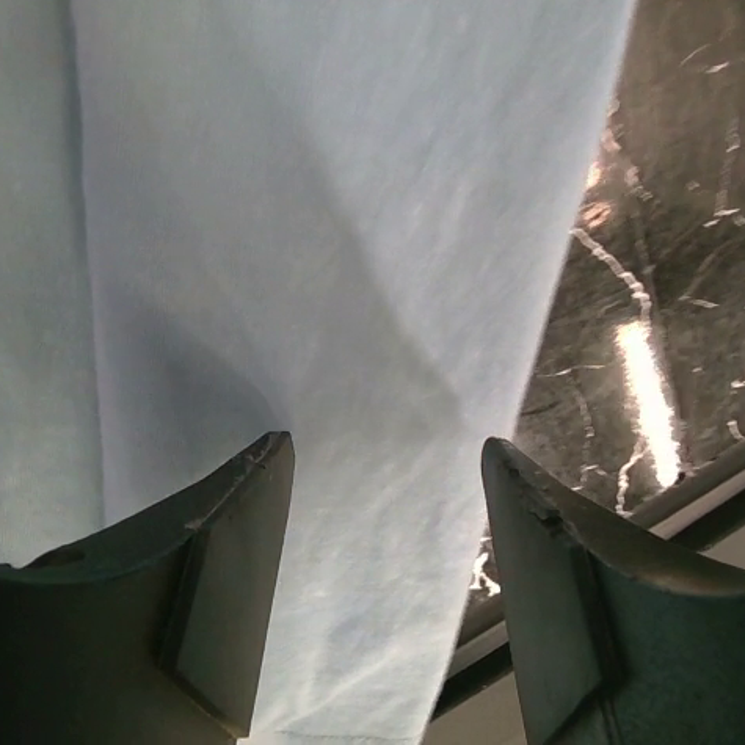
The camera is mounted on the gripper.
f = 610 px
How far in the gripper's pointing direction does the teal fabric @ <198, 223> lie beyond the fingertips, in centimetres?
Approx. 2.6 cm.
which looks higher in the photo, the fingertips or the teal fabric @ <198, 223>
The teal fabric @ <198, 223>.
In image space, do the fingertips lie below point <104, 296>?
Yes.
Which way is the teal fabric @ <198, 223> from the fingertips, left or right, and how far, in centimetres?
Left: 4.0 cm.
